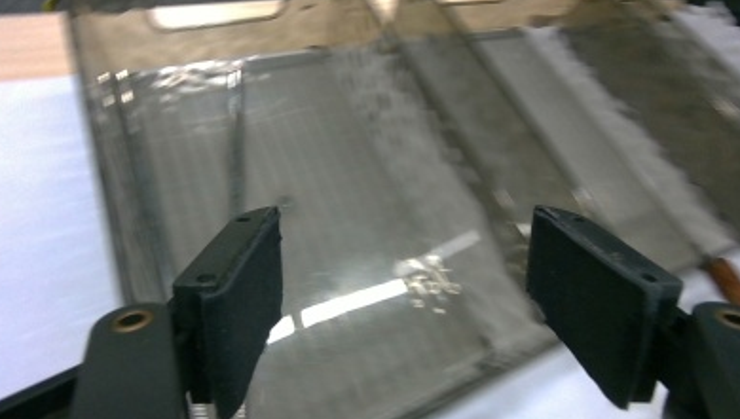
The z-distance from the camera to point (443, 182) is 22.2 centimetres.
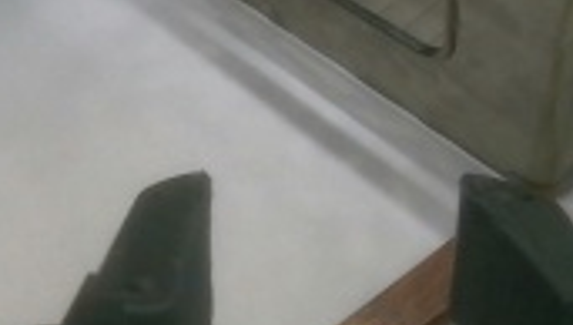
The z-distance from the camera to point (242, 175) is 20.8 centimetres.
